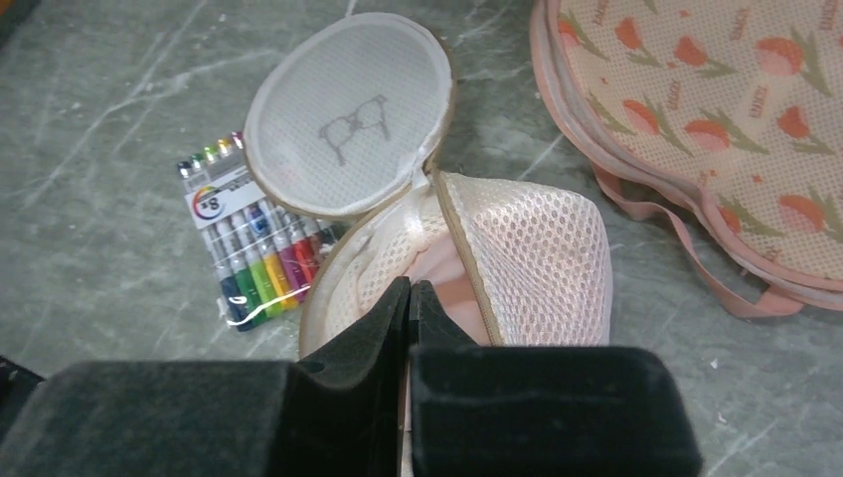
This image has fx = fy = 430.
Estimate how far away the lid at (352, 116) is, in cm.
29.7
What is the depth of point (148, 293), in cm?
33.7
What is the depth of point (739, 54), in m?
0.284
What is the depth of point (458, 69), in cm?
32.6
